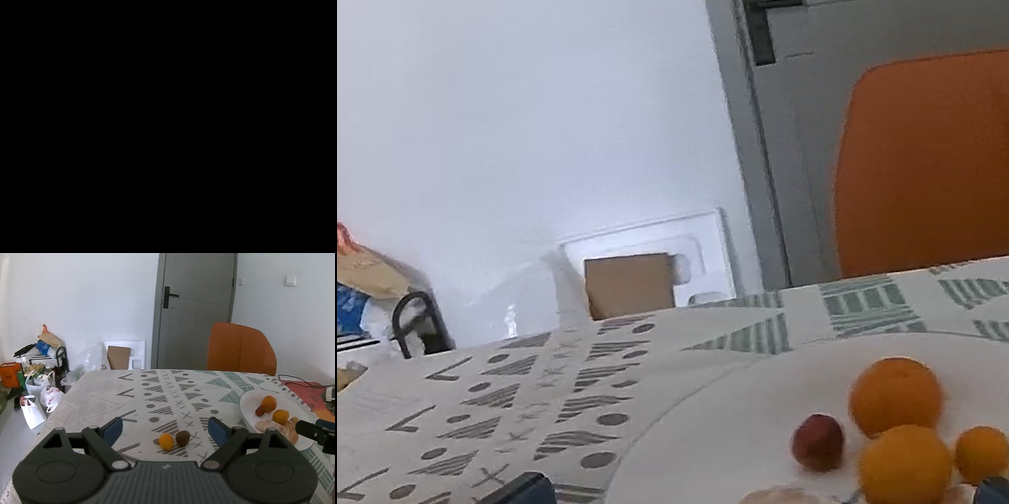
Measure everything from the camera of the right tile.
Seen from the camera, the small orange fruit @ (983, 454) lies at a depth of 25.0 cm.
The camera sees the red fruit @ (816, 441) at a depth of 28.7 cm.
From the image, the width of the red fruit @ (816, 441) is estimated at 2.4 cm.
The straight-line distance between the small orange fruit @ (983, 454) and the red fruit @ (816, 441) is 7.5 cm.
